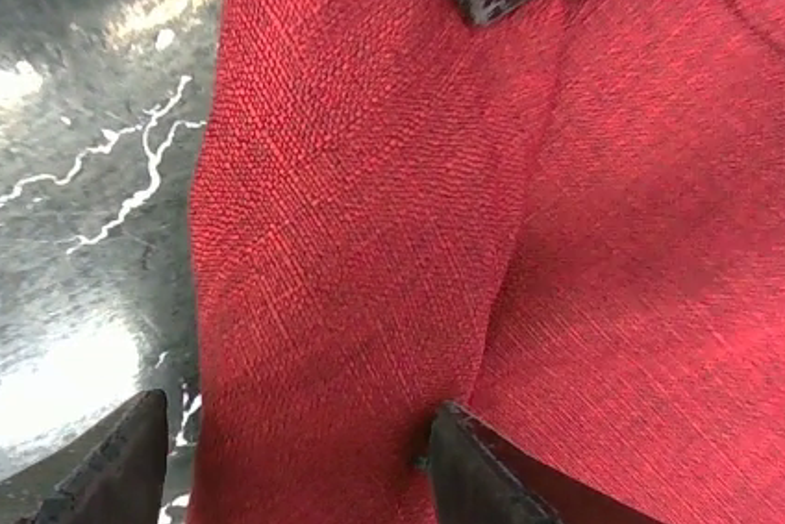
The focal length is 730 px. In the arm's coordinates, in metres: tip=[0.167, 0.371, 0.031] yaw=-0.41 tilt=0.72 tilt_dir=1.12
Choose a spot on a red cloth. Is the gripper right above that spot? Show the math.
Red cloth: pixel (584, 219)
Spot straight below the gripper: (289, 419)
Offset right in the picture ≈ 0.065 m
Offset up in the picture ≈ 0.039 m
Picture right, in the arm's axes = (cos(yaw), sin(yaw)) = (cos(-0.41), sin(-0.41)) = (0.917, -0.399)
Picture up, in the arm's axes = (-sin(yaw), cos(yaw)) = (0.399, 0.917)
Move = offset right × picture right + offset up × picture up = 0.065 × (0.917, -0.399) + 0.039 × (0.399, 0.917) = (0.075, 0.010) m
New position = tip + move = (0.167, 0.371) + (0.075, 0.010) = (0.242, 0.381) m
Length of the move = √(0.075² + 0.010²) = 0.076 m
Lined up (within 0.02 m)? 0.076 ≥ 0.02, so no
